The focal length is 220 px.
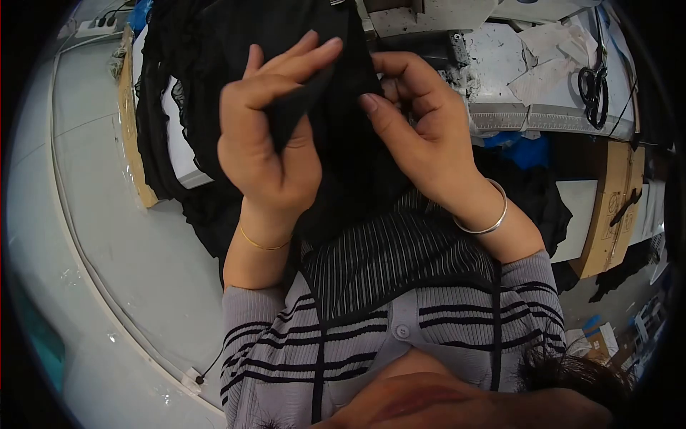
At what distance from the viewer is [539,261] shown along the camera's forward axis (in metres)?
0.193

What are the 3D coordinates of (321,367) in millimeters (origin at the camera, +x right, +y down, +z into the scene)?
(-21, 133, 155)

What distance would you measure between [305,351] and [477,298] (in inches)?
6.70

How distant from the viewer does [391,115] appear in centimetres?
14.5

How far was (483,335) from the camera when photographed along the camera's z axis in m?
0.142

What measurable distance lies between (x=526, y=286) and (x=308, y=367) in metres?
0.244

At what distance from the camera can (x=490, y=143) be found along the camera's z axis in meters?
0.691

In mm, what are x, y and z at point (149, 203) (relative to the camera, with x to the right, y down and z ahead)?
(-579, -29, 459)

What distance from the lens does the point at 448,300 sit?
178 millimetres

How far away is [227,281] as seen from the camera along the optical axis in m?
0.273

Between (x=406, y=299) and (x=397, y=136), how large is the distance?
0.456ft

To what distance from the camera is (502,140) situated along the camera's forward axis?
67.2cm

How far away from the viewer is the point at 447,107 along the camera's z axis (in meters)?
0.122

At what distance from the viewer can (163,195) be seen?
1.393 ft

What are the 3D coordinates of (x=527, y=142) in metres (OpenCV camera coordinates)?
(0.749, -0.288, 0.637)
